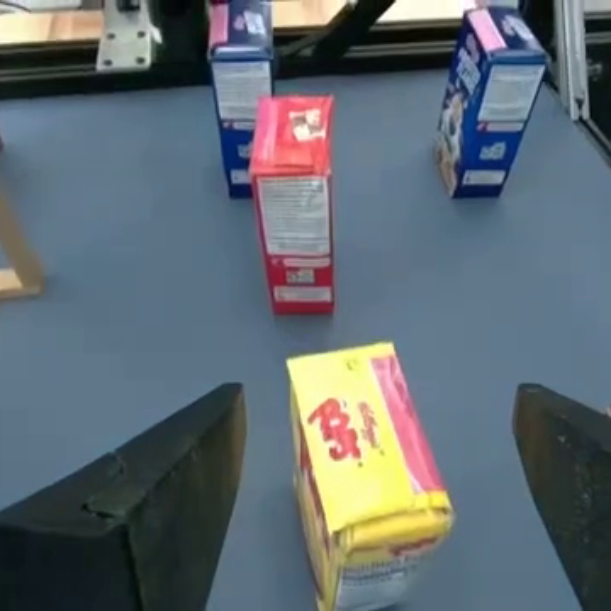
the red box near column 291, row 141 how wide approximately 40 mm
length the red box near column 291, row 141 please approximately 132 mm
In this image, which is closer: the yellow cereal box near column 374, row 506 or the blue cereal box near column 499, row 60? the yellow cereal box
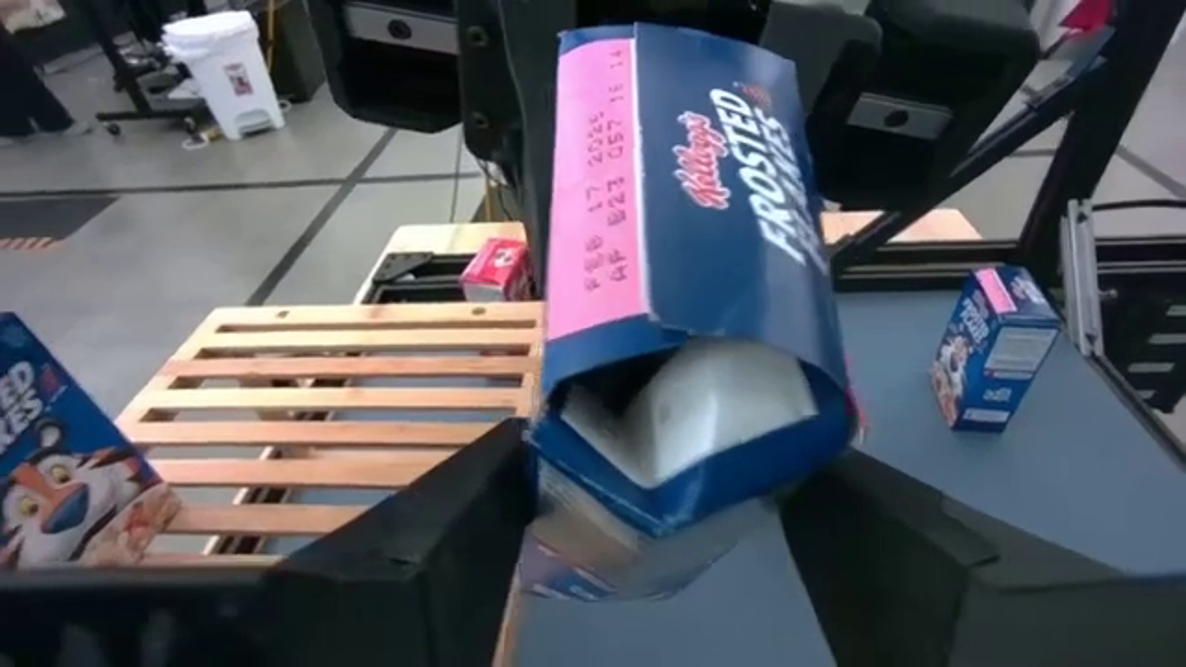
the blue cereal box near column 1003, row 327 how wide approximately 75 mm
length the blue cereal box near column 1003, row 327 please approximately 135 mm
